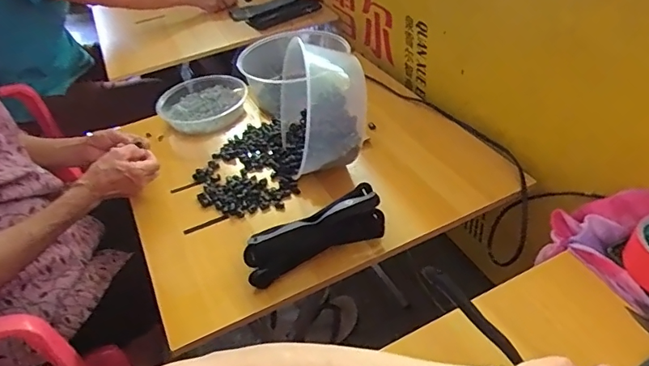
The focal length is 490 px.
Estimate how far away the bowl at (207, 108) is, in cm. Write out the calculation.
Opposite edges: (155, 110), (248, 91)
True size: about 20.4 cm
Apparent size = sqrt((248 - 155)^2 + (110 - 91)^2) = 95 px
Distance from the camera = focal length * true size / apparent size = 490 * 20.4 / 95 = 105.2 cm
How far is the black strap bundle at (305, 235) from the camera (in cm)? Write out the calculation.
Opposite edges: (244, 261), (379, 202)
True size: about 21.4 cm
Apparent size = sqrt((379 - 244)^2 + (261 - 202)^2) = 147 px
Distance from the camera = focal length * true size / apparent size = 490 * 21.4 / 147 = 71.3 cm
